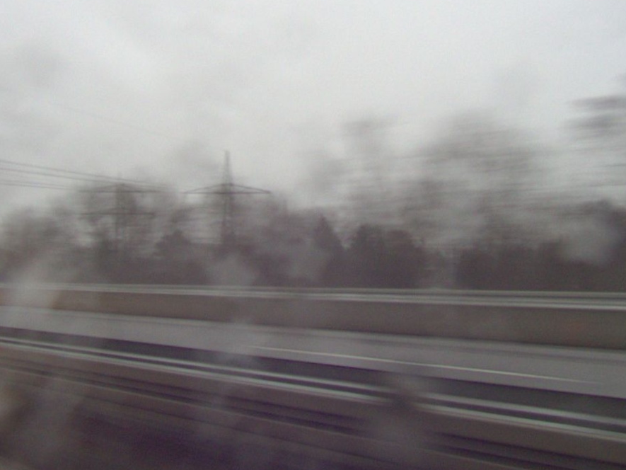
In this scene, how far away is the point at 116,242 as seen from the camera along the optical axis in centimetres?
3438

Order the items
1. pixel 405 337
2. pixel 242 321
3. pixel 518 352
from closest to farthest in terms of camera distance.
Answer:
pixel 518 352 < pixel 405 337 < pixel 242 321

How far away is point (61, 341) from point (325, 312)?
37.5 feet

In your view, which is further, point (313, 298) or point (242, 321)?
point (242, 321)

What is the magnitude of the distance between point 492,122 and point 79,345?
47.5 feet

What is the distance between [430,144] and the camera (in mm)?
22969

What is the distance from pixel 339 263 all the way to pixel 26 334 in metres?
4.58

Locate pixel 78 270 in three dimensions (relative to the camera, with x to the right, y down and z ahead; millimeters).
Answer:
(-11929, 1736, 35208)

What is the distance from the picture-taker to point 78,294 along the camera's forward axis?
2981 cm

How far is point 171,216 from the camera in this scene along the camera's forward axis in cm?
3553

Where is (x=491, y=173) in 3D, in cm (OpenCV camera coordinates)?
(548, -184, 2212)

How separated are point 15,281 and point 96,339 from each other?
21.6m

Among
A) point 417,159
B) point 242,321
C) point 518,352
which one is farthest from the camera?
point 417,159

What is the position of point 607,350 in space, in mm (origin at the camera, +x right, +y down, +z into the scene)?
(1294, 494, 3158)

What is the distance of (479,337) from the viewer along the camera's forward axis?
3.56m

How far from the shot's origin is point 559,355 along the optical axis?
3321 mm

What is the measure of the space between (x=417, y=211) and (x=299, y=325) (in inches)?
759

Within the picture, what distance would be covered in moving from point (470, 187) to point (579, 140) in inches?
136

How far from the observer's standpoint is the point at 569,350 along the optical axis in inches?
131

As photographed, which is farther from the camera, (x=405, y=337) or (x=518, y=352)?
(x=405, y=337)

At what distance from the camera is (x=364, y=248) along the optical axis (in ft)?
78.6

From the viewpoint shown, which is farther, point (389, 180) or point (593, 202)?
point (389, 180)

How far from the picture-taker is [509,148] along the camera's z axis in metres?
22.7
